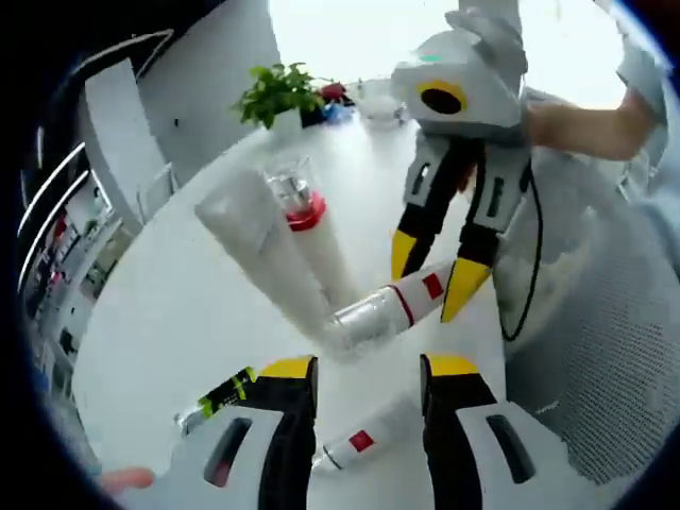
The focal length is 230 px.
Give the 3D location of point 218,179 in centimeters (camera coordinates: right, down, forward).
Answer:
(-54.5, -31.0, 68.5)

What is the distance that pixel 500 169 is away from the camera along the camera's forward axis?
11.1cm

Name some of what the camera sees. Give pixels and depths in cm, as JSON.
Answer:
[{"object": "green-and-black sachet", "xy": [218, 393], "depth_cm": 18.8}, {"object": "small white bottle", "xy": [356, 446], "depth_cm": 12.9}, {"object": "potted plant", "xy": [282, 90], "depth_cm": 65.9}, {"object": "white tube", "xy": [266, 255], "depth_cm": 12.1}, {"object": "red collar", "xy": [307, 217], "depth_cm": 16.1}]

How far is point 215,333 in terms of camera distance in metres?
0.247

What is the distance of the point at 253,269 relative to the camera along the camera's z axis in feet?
0.378

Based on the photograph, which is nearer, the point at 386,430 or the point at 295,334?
the point at 386,430

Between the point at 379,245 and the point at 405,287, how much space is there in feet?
0.602

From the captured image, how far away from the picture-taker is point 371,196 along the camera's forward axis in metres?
0.396

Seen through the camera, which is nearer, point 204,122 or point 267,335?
point 267,335

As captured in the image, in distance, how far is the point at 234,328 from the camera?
24.9 centimetres

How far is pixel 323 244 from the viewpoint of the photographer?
17.6cm

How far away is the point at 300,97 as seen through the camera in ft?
2.261

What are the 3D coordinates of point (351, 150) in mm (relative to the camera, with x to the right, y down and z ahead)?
(-31, -309, 576)

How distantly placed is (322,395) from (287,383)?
139 millimetres

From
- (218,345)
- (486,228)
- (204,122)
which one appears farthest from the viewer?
(204,122)

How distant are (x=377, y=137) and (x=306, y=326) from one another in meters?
0.633

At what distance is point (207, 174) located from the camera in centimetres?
78.9

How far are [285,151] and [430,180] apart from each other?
71.8cm
